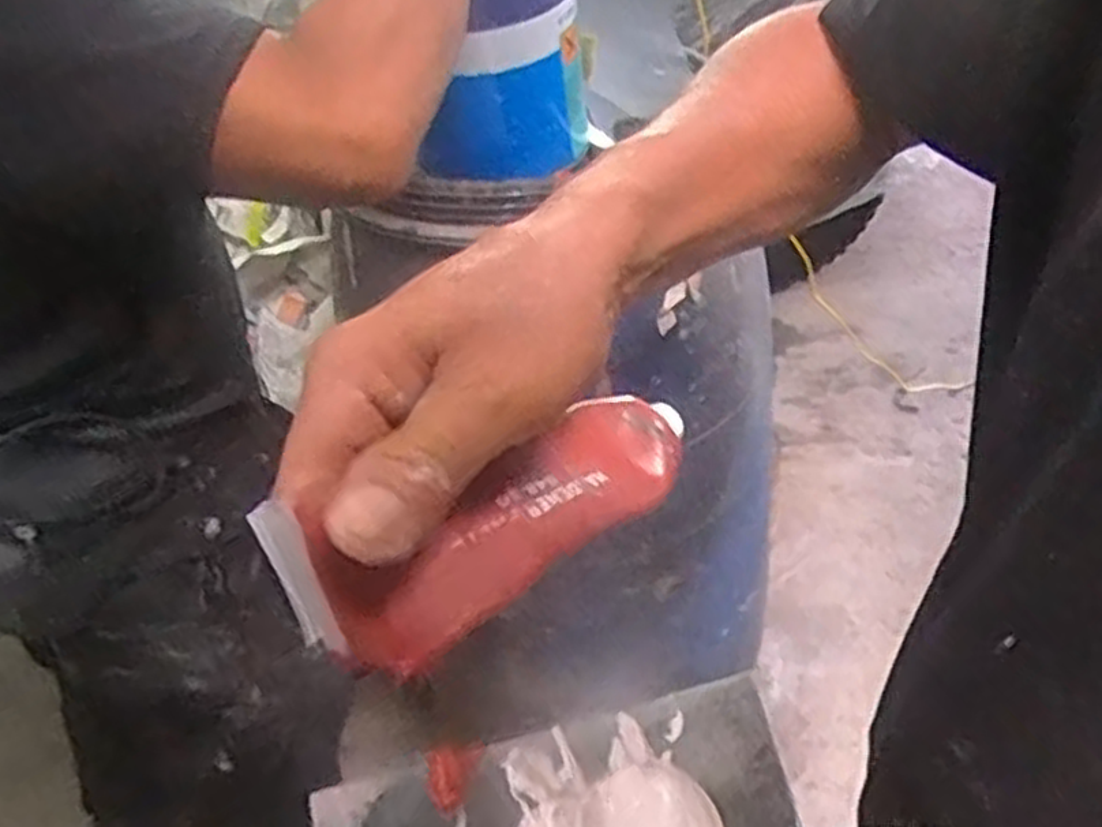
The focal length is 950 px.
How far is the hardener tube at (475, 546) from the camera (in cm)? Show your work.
Opposite edges: (280, 584), (682, 457)
True size ≈ 13.2 cm
Size in pixels = √((682 - 280)² + (584 - 457)²) = 422 px
Depth = focal length × true size / size in pixels = 950 × 13.2 / 422 = 29.7 cm
